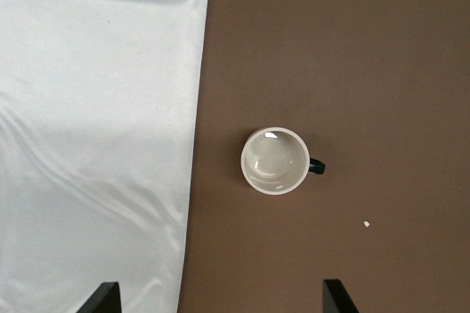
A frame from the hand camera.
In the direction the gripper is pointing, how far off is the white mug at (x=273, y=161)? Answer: That'd be 15.7 inches.
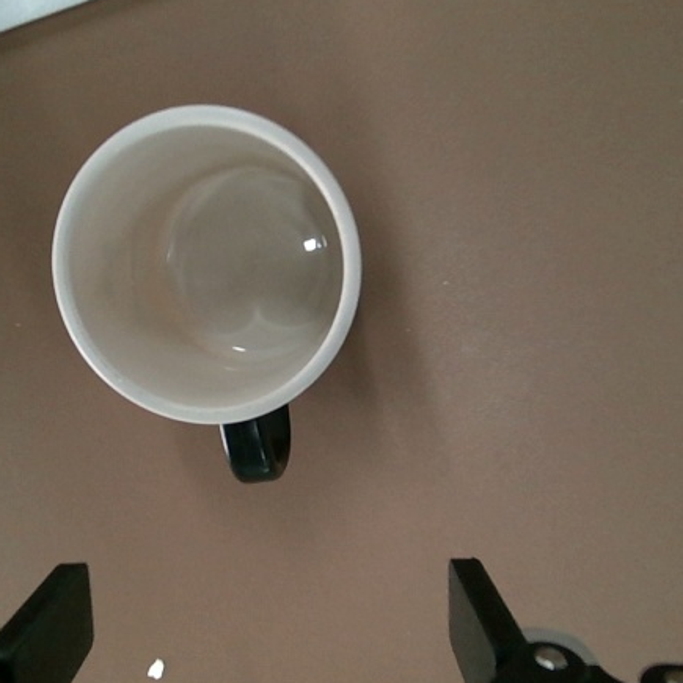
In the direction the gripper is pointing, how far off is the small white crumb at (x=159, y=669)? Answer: That'd be 4.9 inches.
